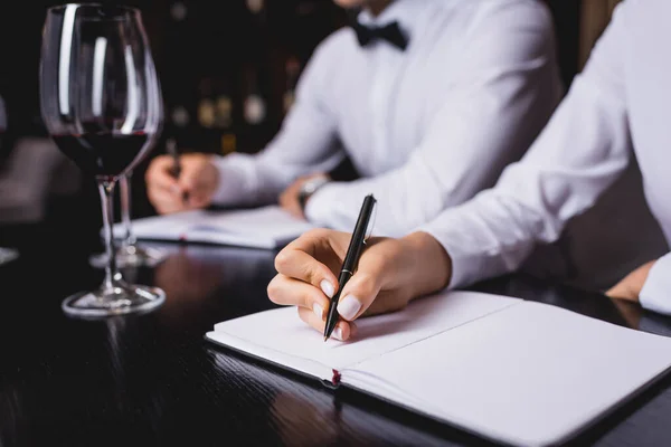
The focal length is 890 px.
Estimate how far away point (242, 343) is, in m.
0.692
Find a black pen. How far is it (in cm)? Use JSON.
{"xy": [350, 262], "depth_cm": 71.0}
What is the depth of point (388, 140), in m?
1.527
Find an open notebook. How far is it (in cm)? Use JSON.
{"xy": [221, 228], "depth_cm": 111.2}
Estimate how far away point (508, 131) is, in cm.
123.2
